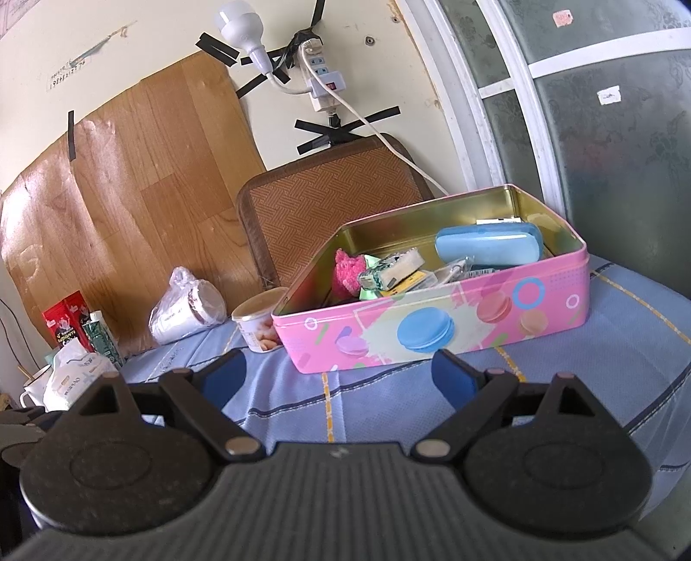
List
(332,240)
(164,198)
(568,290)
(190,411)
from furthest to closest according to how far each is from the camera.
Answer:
1. (164,198)
2. (332,240)
3. (568,290)
4. (190,411)

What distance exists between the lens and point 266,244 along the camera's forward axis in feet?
1.990

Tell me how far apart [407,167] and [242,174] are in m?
0.330

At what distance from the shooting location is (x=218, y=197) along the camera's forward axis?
60.7cm

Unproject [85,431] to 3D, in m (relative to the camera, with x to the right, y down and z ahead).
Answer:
(-0.052, 0.032, 0.046)

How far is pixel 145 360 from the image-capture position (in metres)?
0.532

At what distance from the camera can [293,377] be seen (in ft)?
1.052

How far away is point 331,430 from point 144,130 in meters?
0.651

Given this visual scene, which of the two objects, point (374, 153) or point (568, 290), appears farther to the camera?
point (374, 153)

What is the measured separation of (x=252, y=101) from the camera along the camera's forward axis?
0.567 meters

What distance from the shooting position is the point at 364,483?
0.044m

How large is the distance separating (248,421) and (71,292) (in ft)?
2.159

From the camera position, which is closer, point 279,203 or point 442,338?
point 442,338

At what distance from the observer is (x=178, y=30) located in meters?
0.489

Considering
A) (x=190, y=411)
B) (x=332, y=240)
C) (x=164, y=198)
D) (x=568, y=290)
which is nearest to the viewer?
(x=190, y=411)

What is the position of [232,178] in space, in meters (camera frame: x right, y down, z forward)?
(-0.207, -0.196, 0.601)

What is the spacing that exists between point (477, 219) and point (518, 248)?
0.179 m

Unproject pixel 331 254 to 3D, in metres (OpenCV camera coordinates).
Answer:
(-0.008, -0.032, 0.477)

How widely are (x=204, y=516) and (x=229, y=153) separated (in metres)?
0.646

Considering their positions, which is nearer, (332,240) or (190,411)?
(190,411)

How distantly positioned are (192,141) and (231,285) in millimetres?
311

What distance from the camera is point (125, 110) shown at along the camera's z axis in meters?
0.510

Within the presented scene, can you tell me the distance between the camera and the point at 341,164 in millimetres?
597
